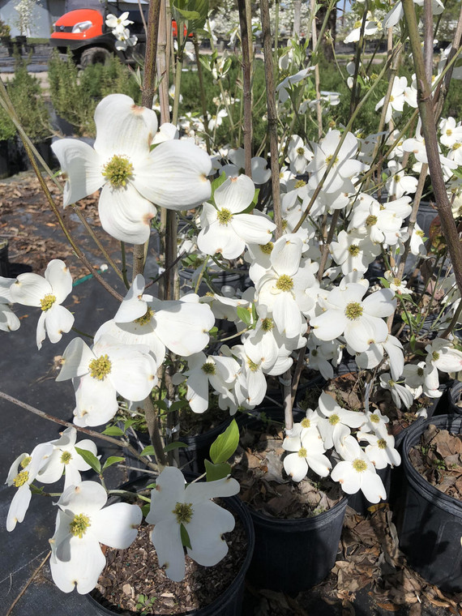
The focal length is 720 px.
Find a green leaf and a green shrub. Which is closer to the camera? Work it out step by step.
Green leaf: pixel (225, 444), depth ≈ 82.1 cm
Green shrub: pixel (87, 89), depth ≈ 456.7 cm
Compare the depths: 82.1 < 456.7
Answer: green leaf
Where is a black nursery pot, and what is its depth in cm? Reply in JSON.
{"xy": [293, 540], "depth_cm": 115.9}
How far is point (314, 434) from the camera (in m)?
1.127
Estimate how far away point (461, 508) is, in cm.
116.8
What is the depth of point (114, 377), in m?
0.749
